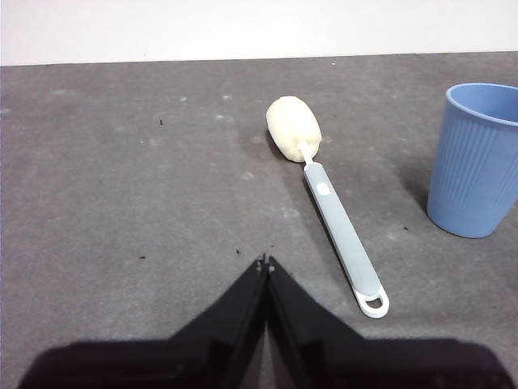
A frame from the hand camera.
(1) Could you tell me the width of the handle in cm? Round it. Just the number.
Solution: 2
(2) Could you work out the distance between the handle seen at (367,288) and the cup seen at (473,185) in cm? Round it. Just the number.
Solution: 11
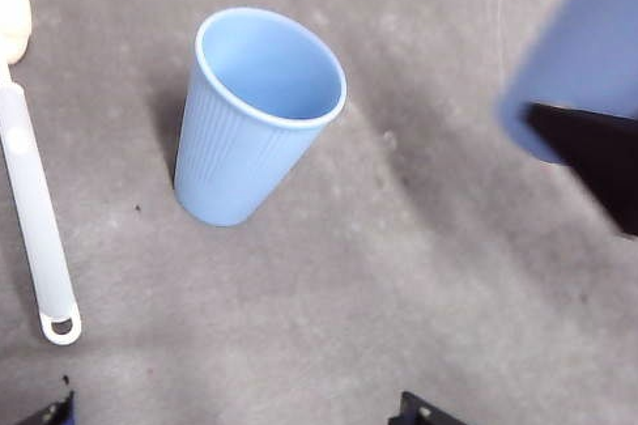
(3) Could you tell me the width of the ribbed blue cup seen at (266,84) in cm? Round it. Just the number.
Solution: 7
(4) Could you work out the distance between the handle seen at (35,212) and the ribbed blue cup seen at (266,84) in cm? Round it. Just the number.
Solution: 15
